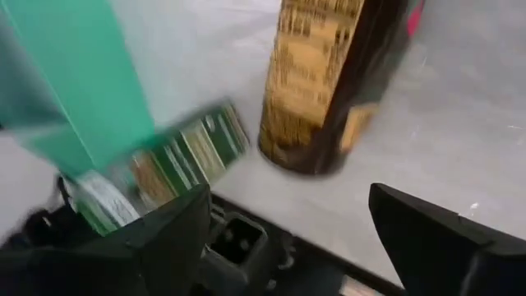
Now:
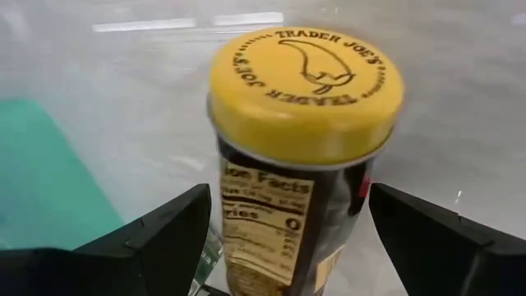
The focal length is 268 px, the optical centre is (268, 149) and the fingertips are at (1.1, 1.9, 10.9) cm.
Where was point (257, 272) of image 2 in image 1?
[293, 113]
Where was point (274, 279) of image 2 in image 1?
[308, 120]
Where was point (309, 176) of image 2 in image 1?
out of view
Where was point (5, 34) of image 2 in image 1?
out of view
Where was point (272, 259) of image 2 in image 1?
[311, 90]
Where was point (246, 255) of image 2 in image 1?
[286, 89]
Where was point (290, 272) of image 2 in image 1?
[325, 107]
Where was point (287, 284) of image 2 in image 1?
[319, 124]
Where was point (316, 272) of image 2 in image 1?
[347, 119]
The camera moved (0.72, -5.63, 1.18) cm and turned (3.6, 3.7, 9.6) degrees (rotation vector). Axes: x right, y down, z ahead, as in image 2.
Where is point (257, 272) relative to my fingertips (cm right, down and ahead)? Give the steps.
Match in image 1: (293, 113)
Lens distortion: small
Corrected for the turn = (293, 113) rotated by (-3.6, -3.7, -9.6) degrees = (271, 128)
Parallax in y = 128 − 272 = -144 px
Pixels from centre = 128 − 149 = -21 px
Depth = (focal length × move down − pixels from centre × move ahead) / parallax = (268 × (-5.63) − (-21) × 1.18) / (-144) = (-1508.84 − (-24.78)) / (-144) = -1484.06 / (-144) = 10.3 cm
Right of the camera = (x − centre x) × depth / focal length = (257 − 268) × 10.3 / 268 = -0.4 cm
Down from the camera = (y − centre y) × depth / focal length = (272 − 149) × 10.3 / 268 = 4.7 cm
Offset = (right, down, depth) − fingertips = (-0.4, 4.7, 10.3) − (1.1, 1.9, 10.9) = (-1.5, 2.8, -0.6) cm
Would the fingertips close on that exact spot? no
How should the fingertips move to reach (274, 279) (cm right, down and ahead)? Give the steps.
Match in image 1: (308, 120)
Lens distortion: small
Corrected for the turn = (308, 120) rotated by (-3.6, -3.7, -9.6) degrees = (286, 132)
Parallax in y = 132 − 279 = -147 px
Pixels from centre = 132 − 149 = -17 px
Depth = (focal length × move down − pixels from centre × move ahead) / parallax = (268 × (-5.63) − (-17) × 1.18) / (-147) = (-1508.84 − (-20.06)) / (-147) = -1488.78 / (-147) = 10.1 cm
Right of the camera = (x − centre x) × depth / focal length = (274 − 268) × 10.1 / 268 = 0.2 cm
Down from the camera = (y − centre y) × depth / focal length = (279 − 149) × 10.1 / 268 = 4.9 cm
Offset = (right, down, depth) − fingertips = (0.2, 4.9, 10.1) − (1.1, 1.9, 10.9) = (-0.9, 3.0, -0.8) cm
Would the fingertips close on that exact spot? no
